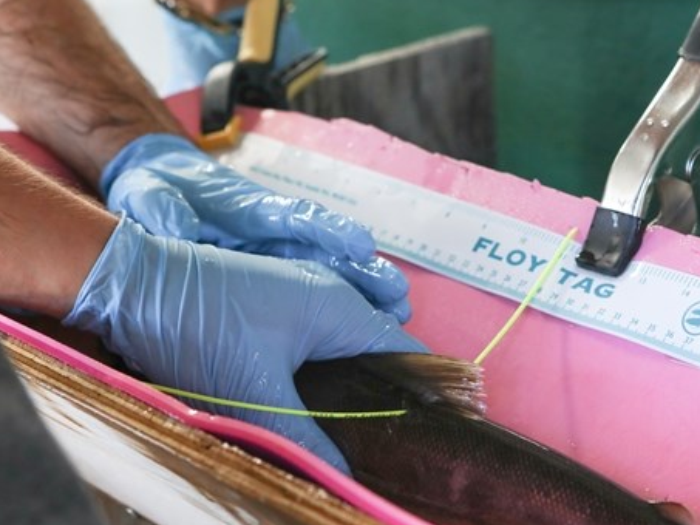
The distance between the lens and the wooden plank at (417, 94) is 1.26 metres.
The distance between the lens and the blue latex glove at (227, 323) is 0.75 metres.
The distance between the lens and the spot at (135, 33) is 1.71 metres.
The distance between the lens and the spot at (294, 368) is 0.77 metres.
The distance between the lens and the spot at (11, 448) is 0.50 metres.
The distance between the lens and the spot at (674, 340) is 0.78 metres.
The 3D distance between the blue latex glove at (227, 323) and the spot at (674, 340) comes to 0.23 metres.
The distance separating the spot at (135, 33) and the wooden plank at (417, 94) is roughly 0.58 metres.
